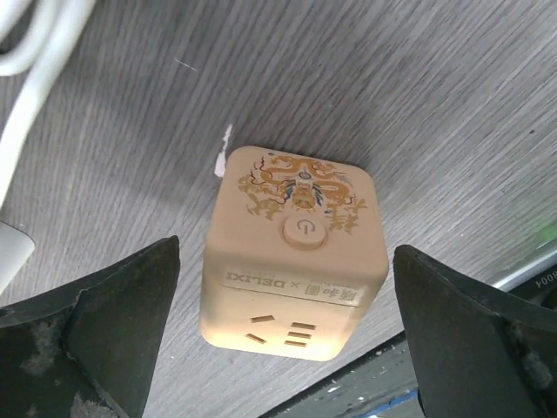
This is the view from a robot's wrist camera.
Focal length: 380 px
Operator: distance from camera to the point at (x=83, y=251)?
Robot: 20.1 centimeters
Operator: What's the length of the vector from the point at (x=197, y=50) to the point at (x=106, y=34)?
Robot: 3.0 centimeters
Operator: Can you tell me whether the point at (x=197, y=50) or the point at (x=107, y=326) is closer to the camera?
Robot: The point at (x=107, y=326)
